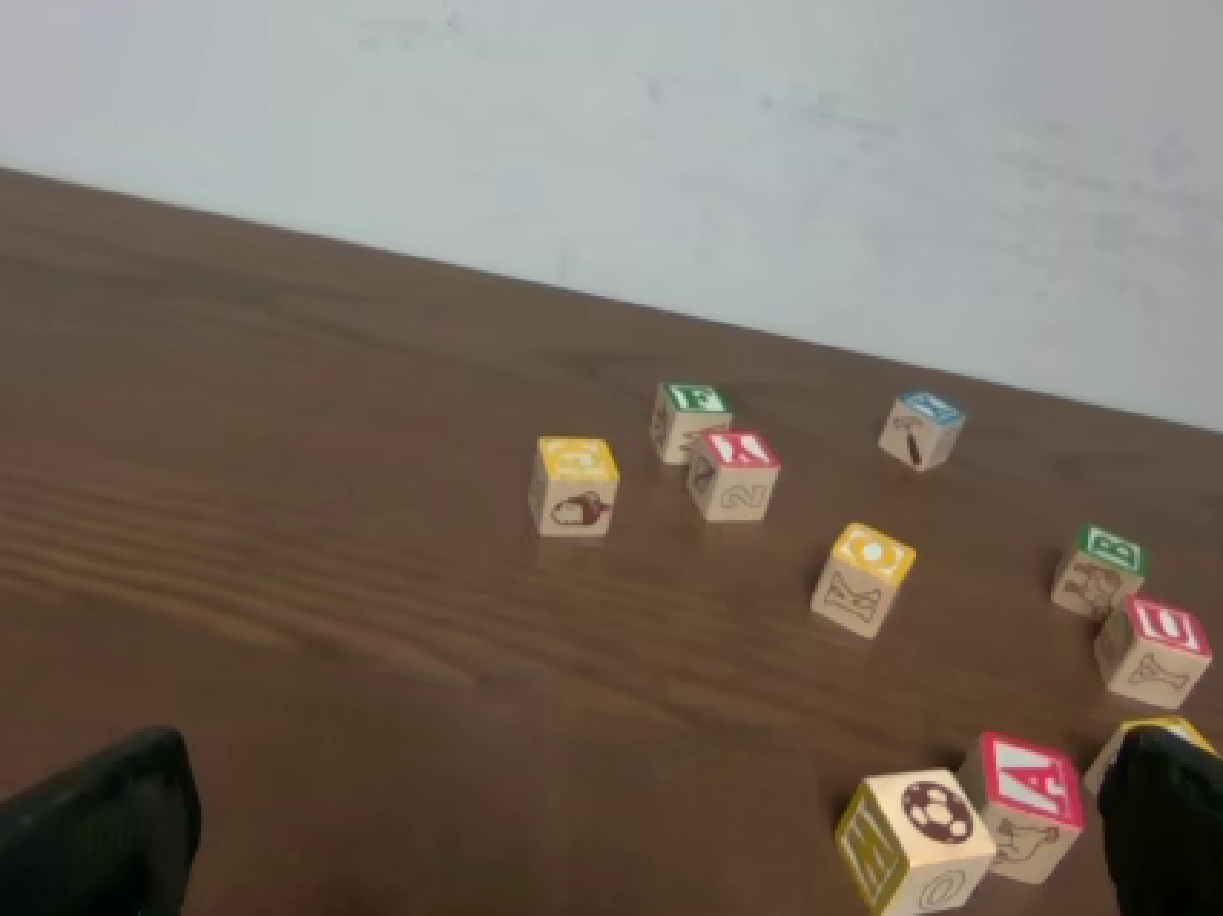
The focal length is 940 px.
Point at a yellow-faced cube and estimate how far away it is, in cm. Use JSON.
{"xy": [868, 564], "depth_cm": 36.9}
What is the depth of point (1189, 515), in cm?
52.4
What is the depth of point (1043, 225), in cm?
57.3
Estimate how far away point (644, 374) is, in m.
0.53
